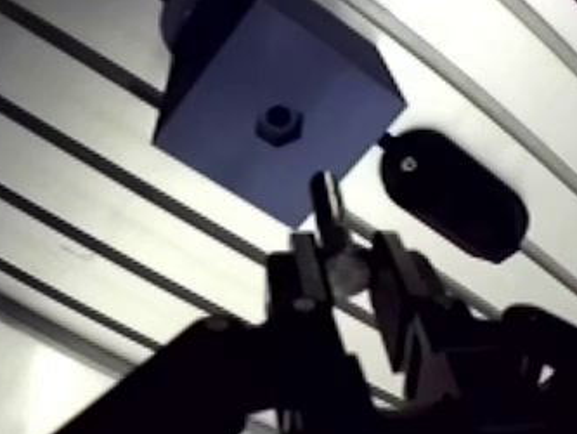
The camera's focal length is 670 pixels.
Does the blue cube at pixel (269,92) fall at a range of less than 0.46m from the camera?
yes

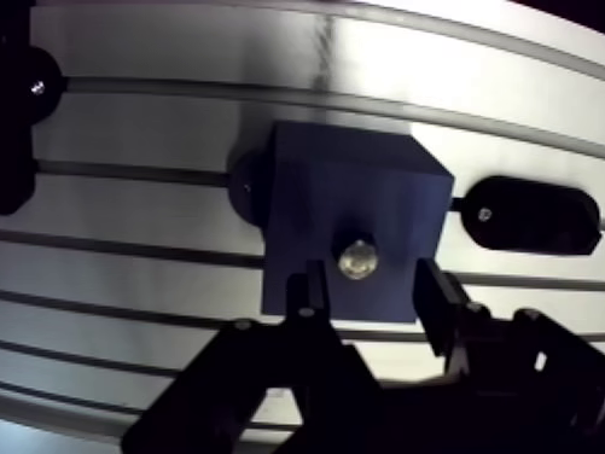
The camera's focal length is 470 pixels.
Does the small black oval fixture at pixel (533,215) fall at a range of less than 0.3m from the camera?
yes

